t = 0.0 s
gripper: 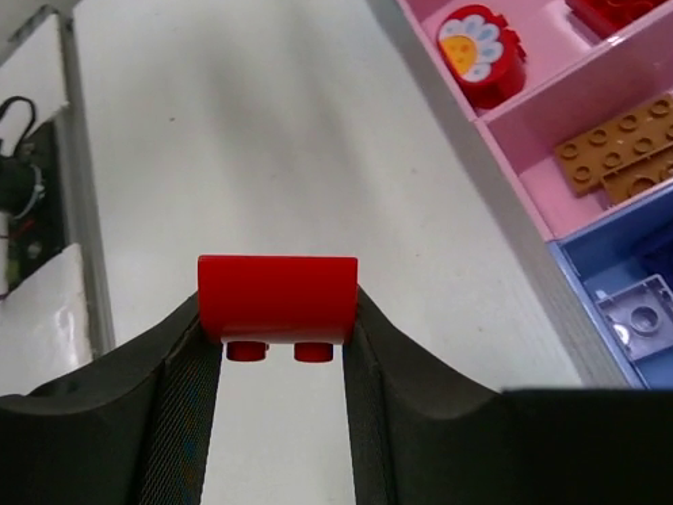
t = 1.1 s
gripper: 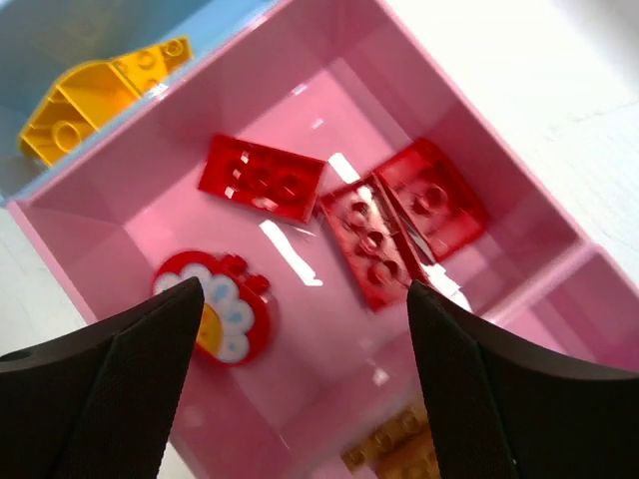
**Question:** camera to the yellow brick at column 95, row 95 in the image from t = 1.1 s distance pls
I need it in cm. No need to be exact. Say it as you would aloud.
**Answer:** seventeen centimetres

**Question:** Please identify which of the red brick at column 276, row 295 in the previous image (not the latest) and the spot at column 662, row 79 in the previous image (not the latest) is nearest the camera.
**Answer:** the red brick at column 276, row 295 in the previous image (not the latest)

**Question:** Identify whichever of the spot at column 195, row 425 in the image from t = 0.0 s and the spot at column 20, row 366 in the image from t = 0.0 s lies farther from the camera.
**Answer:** the spot at column 20, row 366 in the image from t = 0.0 s

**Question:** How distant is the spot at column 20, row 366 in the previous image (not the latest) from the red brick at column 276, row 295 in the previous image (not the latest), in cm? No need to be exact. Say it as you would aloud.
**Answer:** fifty-four centimetres

